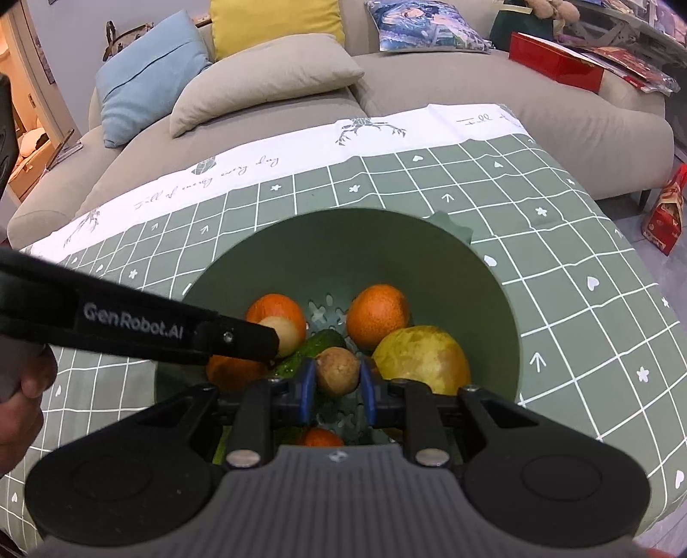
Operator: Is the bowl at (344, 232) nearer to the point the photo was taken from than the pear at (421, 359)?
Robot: no
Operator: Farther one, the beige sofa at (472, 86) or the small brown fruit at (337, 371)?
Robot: the beige sofa
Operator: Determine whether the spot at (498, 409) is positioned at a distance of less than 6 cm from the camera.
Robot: no
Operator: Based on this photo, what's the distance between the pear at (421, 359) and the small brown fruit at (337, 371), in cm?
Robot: 5.0 cm
